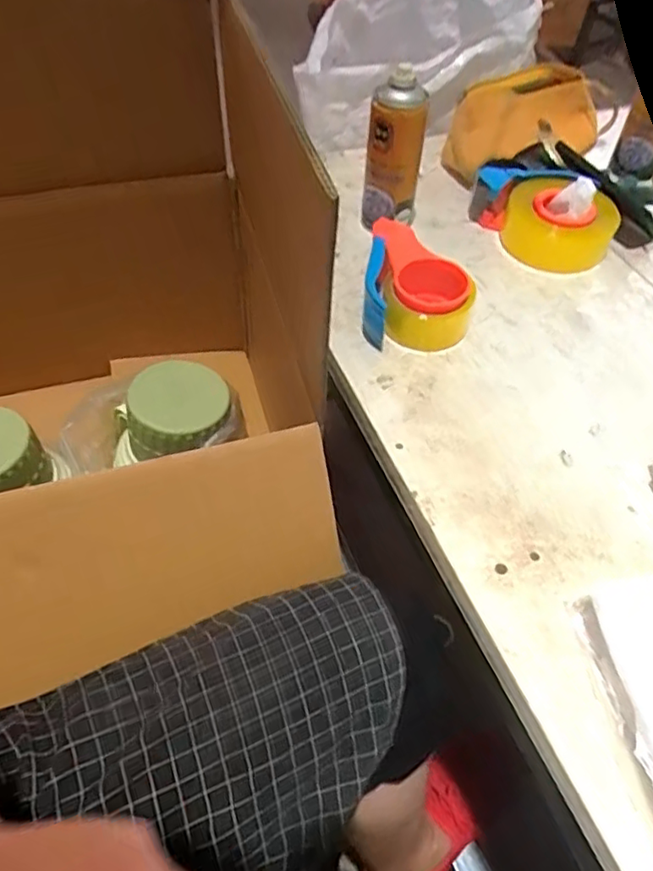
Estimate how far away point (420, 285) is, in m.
0.645
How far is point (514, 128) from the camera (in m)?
0.819
